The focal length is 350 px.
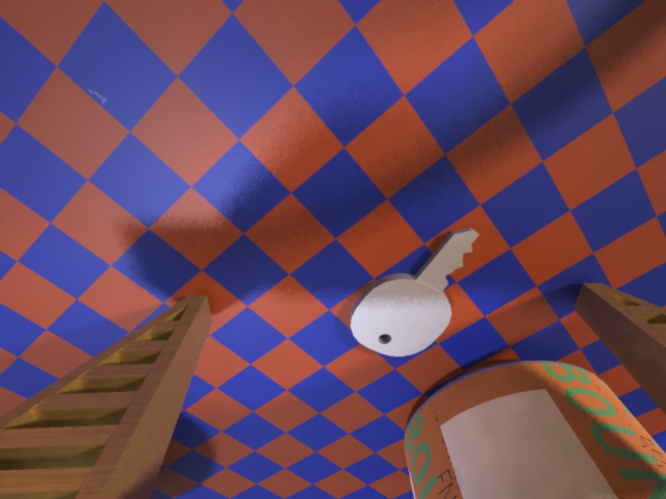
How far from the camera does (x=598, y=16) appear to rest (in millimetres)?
68

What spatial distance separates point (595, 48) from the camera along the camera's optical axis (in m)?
0.071

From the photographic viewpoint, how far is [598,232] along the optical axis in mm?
92

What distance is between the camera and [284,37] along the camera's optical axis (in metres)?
0.068

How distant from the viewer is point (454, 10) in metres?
0.067

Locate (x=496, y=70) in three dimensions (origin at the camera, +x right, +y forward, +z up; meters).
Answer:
(0.034, 0.072, 0.037)

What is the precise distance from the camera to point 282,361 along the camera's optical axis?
0.111 m

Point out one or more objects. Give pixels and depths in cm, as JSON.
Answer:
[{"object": "key", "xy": [410, 303], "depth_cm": 9.8}]

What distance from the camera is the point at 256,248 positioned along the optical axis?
9.1 cm

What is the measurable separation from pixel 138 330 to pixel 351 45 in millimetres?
78

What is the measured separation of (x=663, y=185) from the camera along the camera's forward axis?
3.38 inches

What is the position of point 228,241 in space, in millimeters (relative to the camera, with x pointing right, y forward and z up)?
(-27, 90, 2)
